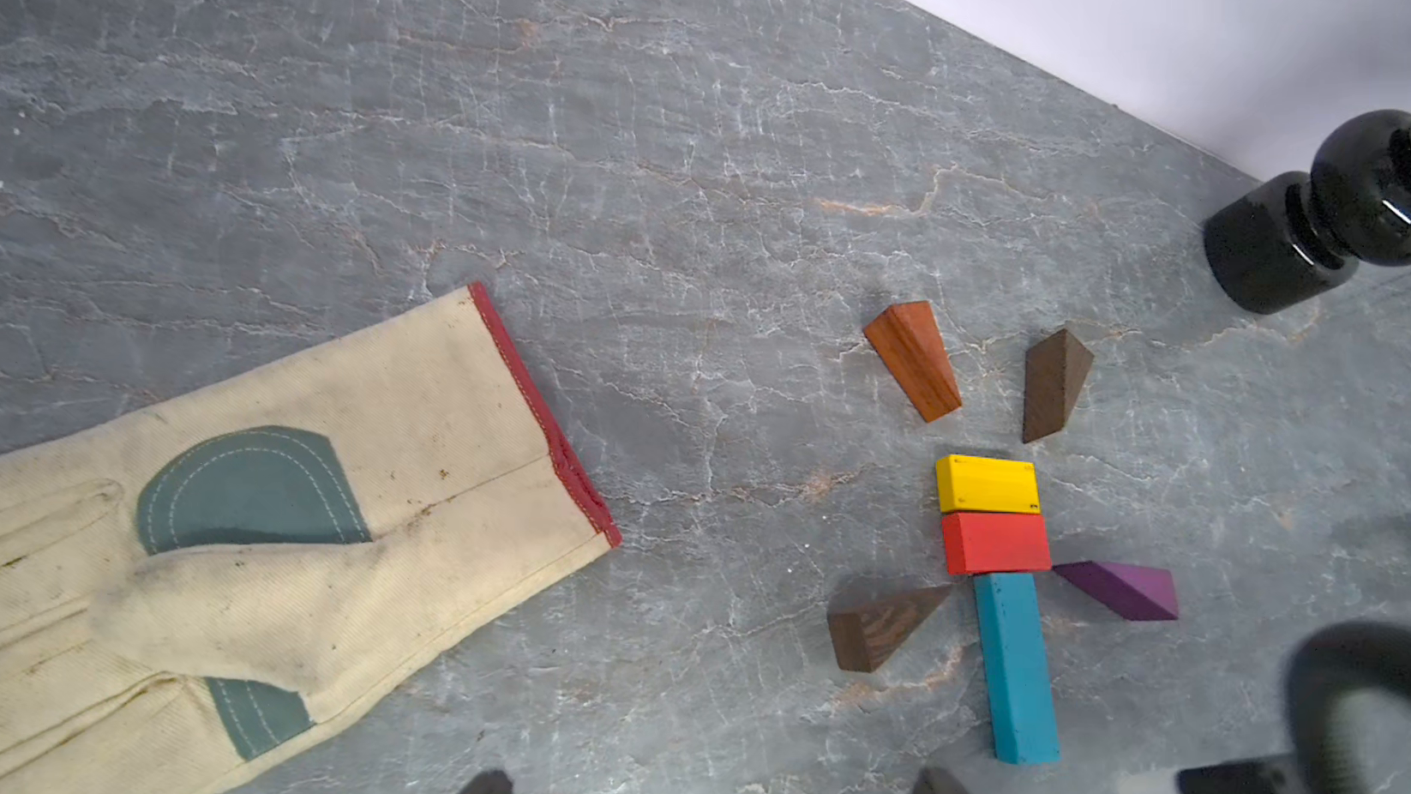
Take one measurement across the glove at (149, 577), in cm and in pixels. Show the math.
Real size ≈ 13.5 cm
Edge pixels: (66, 436), (264, 771)
Apparent size = √((264 − 66)² + (771 − 436)²) = 389 px
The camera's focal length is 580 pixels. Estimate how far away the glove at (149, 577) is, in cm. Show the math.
Distance = focal length × real size ÷ apparent size = 580 × 13.5 ÷ 389 = 20.1 cm
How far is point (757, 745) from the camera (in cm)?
26.8
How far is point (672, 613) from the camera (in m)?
0.270
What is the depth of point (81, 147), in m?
0.241
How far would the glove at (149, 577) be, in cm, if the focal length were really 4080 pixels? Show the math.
Distance = focal length × real size ÷ apparent size = 4080 × 13.5 ÷ 389 = 141.6 cm
